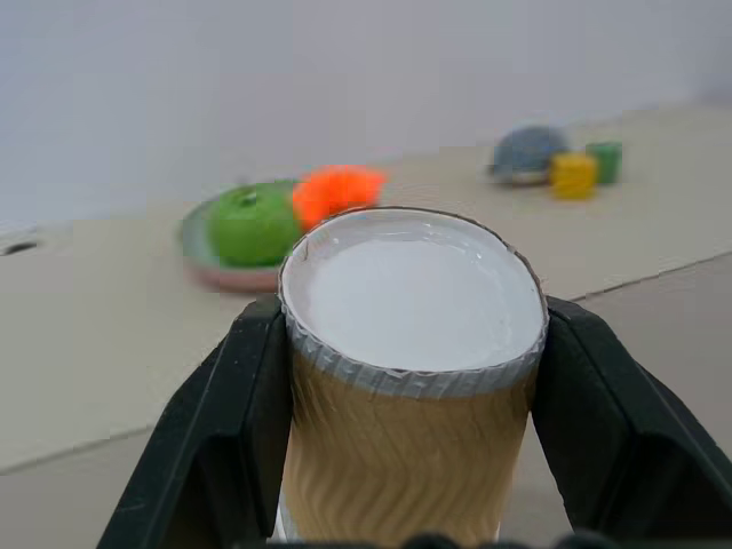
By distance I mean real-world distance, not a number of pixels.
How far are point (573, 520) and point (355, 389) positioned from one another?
4.1 centimetres

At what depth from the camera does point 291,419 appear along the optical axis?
0.287 feet

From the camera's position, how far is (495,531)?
0.317ft

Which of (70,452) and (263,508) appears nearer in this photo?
(263,508)

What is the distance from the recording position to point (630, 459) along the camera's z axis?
0.062 m

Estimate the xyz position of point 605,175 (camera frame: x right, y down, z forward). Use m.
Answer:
(0.270, -0.113, 0.505)

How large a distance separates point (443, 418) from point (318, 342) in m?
0.024

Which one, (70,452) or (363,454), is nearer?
(363,454)

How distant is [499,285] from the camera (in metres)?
0.095

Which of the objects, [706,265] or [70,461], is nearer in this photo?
[70,461]

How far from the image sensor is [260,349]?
7.2cm

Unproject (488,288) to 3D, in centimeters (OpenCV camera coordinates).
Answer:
(2.6, 0.3, 9.4)

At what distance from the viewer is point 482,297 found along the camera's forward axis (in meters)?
0.092

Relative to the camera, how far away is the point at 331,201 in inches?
16.50

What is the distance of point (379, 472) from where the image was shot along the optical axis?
0.079m

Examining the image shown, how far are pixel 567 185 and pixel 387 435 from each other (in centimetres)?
46.9

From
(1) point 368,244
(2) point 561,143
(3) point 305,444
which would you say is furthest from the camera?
(2) point 561,143

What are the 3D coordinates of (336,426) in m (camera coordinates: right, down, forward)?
(-0.005, 0.026, 0.079)

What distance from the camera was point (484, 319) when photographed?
3.35 inches

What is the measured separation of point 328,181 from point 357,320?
36.0cm

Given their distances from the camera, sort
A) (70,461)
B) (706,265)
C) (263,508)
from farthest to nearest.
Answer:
(706,265), (70,461), (263,508)

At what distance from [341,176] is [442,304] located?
0.358 m

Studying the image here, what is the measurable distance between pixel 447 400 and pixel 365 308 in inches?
0.98
